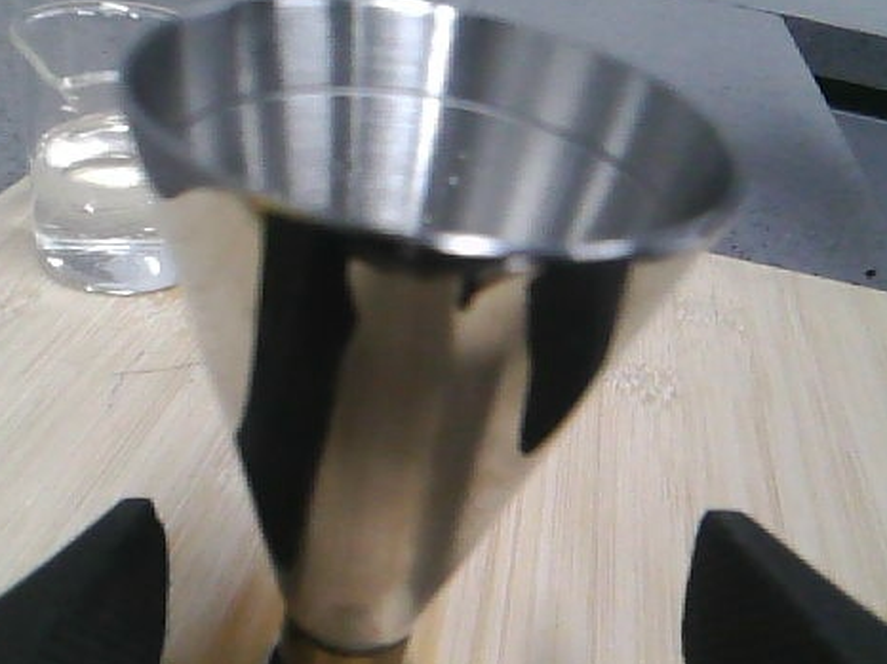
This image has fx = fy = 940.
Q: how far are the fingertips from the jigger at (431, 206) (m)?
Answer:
approximately 0.048 m
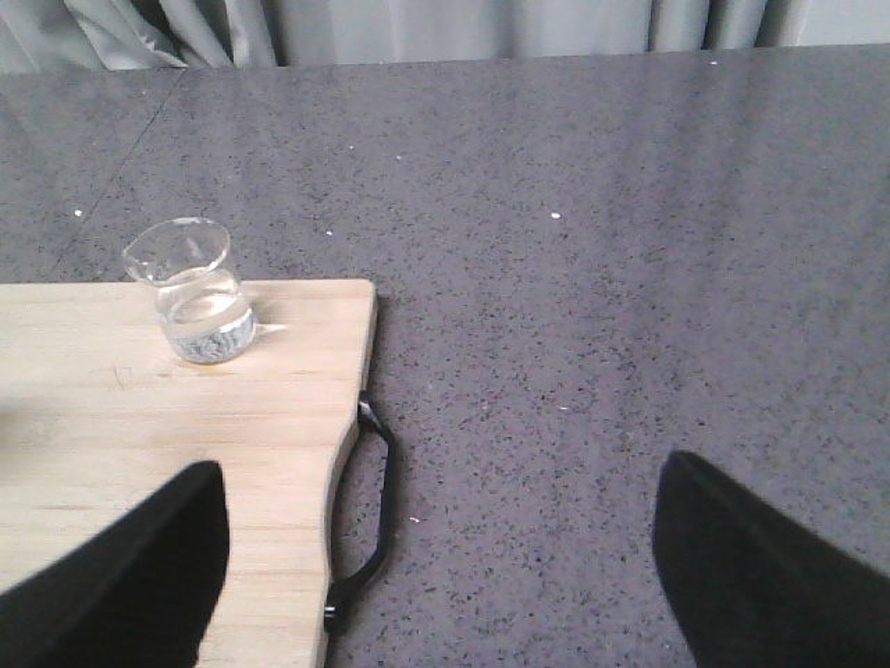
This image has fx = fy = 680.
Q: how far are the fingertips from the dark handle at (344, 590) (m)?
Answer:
approximately 0.176 m
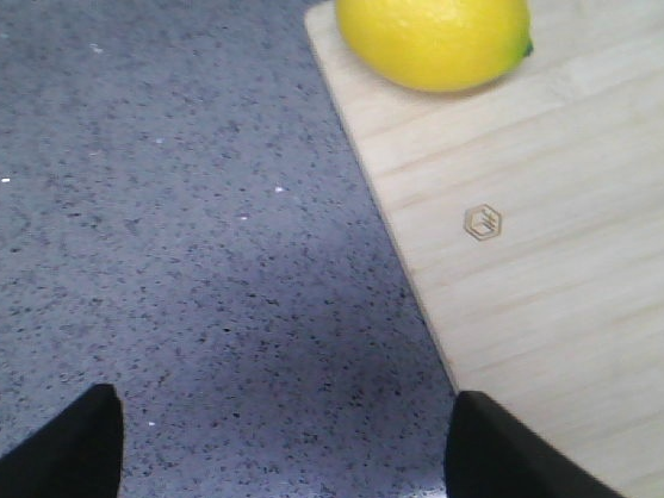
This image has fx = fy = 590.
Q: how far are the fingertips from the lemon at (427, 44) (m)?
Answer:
approximately 0.186 m
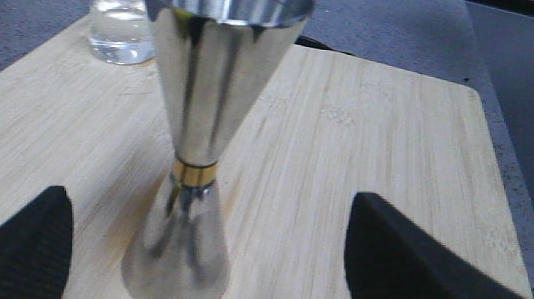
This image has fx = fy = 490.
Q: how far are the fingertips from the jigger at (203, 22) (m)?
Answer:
approximately 0.047 m
